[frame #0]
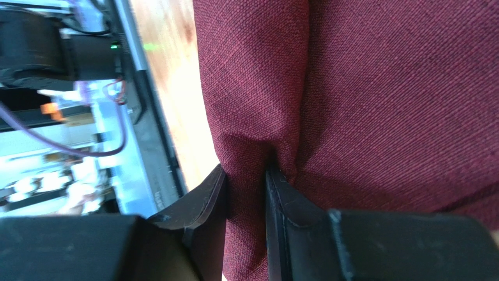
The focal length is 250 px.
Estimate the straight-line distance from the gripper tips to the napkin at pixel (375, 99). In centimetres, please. approx. 8.0 cm
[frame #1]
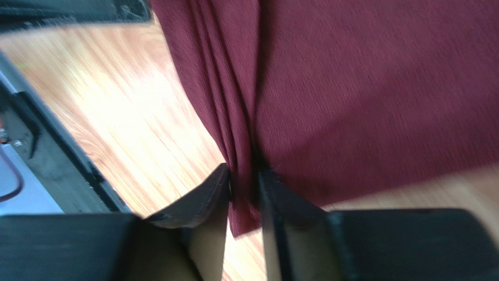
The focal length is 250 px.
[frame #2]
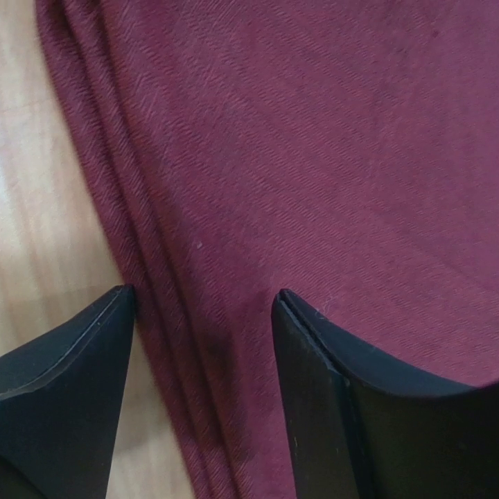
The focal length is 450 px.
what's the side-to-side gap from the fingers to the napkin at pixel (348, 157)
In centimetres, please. right: 6.5 cm
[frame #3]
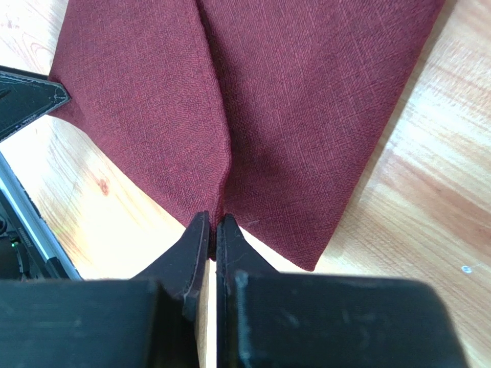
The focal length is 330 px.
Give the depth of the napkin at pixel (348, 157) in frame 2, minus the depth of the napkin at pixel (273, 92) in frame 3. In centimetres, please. 3.6 cm
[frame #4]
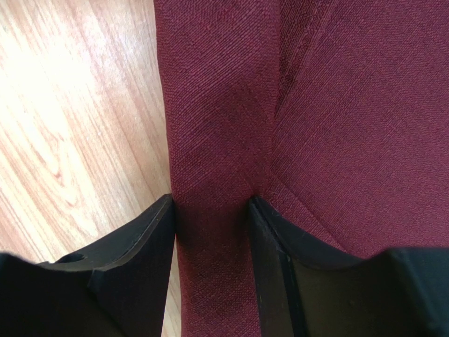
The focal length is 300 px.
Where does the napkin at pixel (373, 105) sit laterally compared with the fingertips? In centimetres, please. right: 8.3 cm
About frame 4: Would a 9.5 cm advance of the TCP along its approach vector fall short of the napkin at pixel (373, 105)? nope
